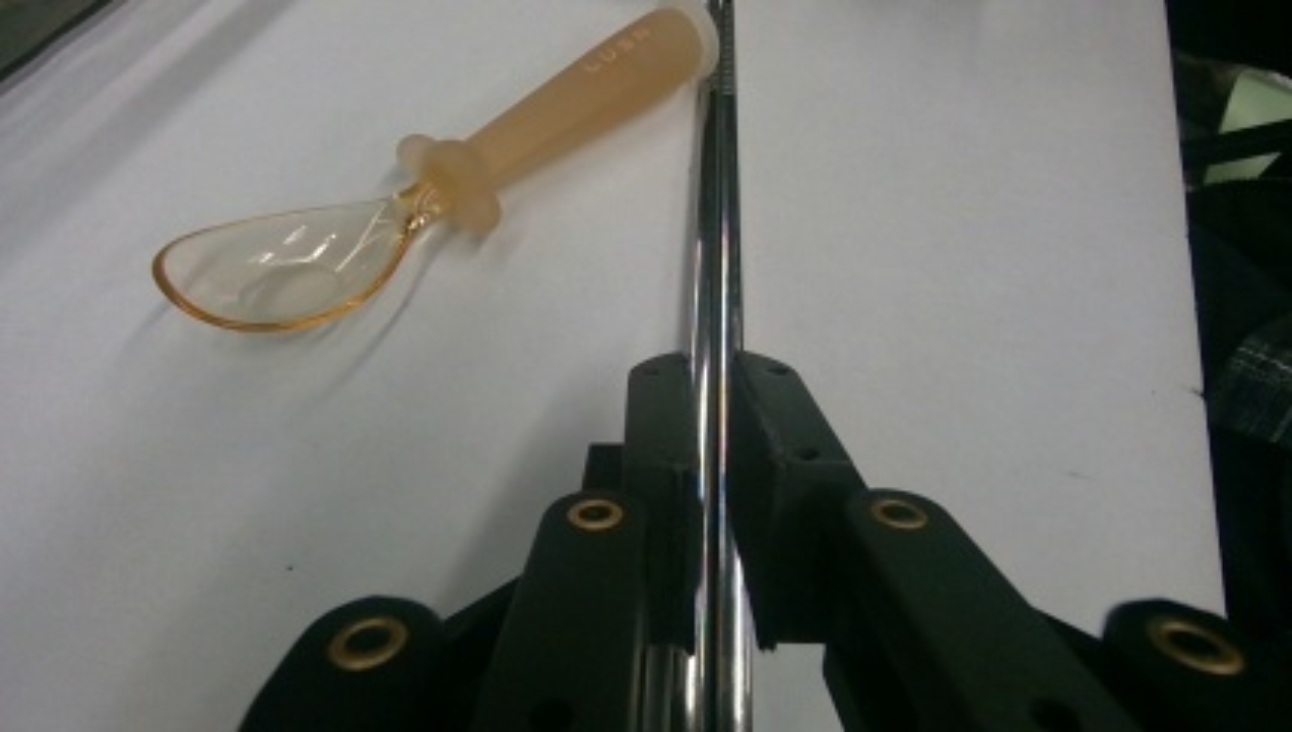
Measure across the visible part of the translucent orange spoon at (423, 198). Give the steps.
Actual size ≈ 13.3 cm
Edge pixels: (188, 312), (715, 57)
Apparent size = √((715 - 188)² + (312 - 57)²) = 585 px
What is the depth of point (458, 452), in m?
0.118
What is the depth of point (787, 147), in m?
0.165
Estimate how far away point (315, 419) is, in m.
0.116
